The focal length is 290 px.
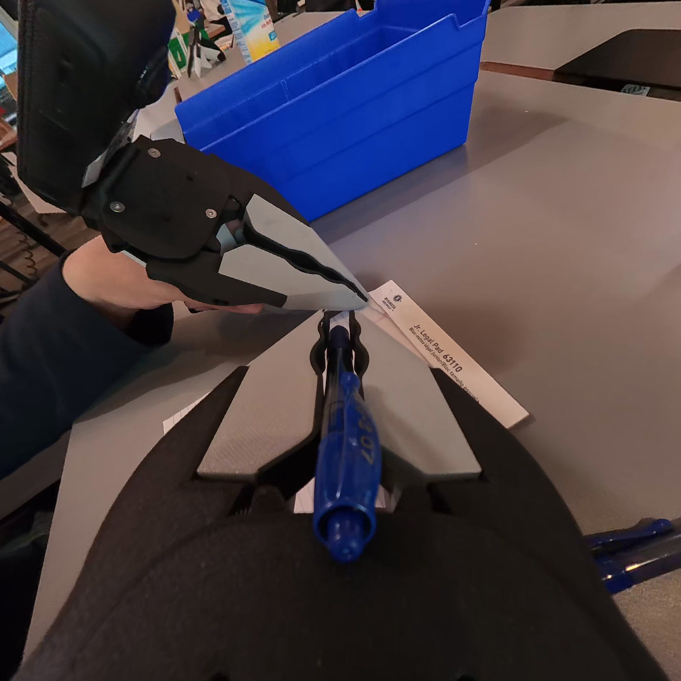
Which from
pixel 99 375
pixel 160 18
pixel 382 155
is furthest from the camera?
pixel 382 155

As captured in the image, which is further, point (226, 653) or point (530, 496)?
point (530, 496)

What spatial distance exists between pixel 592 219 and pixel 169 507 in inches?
11.03

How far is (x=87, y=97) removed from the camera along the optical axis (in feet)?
0.297

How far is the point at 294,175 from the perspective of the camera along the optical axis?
26.0cm

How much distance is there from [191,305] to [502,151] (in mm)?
313

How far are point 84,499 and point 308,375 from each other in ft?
0.747

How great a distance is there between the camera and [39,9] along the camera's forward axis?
7.3 centimetres

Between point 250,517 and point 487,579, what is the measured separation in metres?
0.040

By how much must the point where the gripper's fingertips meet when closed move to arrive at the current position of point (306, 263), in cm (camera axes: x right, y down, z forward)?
(-2.2, -3.8, 4.0)

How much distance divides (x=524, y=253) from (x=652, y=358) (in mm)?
95

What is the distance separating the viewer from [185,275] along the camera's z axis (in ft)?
0.494

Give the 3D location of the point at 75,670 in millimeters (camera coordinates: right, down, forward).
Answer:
(-34, 42, 37)

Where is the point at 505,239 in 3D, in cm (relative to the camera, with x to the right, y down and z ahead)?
(12.4, -7.6, 21.4)

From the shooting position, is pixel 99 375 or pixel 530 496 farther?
pixel 99 375

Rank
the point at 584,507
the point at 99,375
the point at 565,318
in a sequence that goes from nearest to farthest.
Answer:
the point at 584,507 → the point at 565,318 → the point at 99,375

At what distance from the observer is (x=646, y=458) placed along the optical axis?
124mm

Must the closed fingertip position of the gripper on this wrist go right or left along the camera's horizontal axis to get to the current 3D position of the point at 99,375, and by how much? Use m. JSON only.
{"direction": "left", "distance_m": 0.207}

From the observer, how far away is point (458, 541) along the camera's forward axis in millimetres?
49

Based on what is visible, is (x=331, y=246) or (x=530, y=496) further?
(x=331, y=246)

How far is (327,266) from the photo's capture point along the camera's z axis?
0.625 ft

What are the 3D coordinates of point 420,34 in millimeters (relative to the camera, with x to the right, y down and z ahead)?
(59, -225, 210)

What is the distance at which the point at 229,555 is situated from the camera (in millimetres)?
47

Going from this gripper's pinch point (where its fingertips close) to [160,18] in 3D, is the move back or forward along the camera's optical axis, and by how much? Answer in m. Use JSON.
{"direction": "back", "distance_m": 0.065}

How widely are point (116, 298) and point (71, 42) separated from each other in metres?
0.160

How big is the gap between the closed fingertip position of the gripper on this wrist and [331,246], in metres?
0.143

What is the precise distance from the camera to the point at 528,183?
0.780 feet
